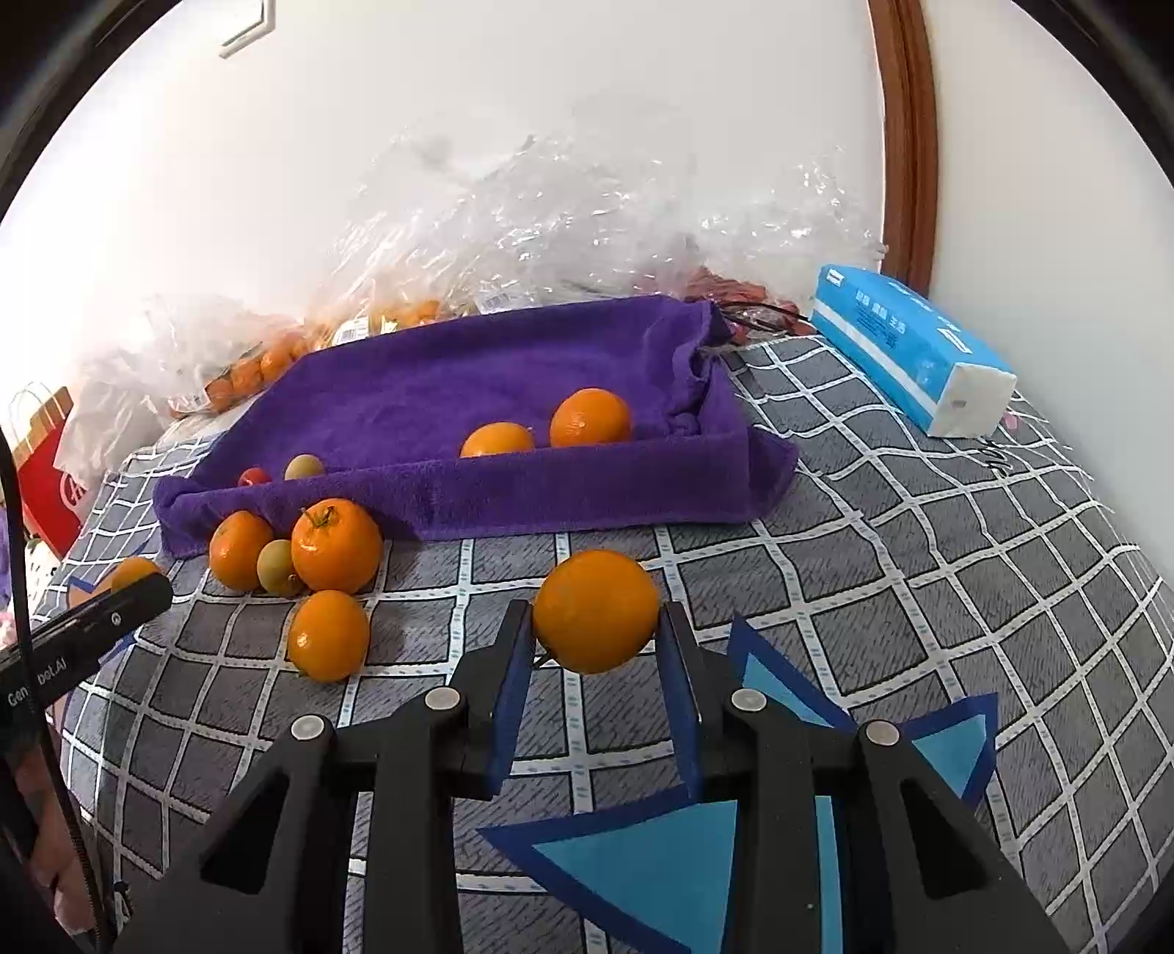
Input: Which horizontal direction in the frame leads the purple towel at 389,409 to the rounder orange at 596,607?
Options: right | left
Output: right
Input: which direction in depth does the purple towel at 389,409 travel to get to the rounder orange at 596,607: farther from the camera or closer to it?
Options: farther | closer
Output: closer
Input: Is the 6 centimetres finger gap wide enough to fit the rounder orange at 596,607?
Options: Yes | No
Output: Yes
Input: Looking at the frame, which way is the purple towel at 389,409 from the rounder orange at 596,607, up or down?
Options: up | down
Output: up
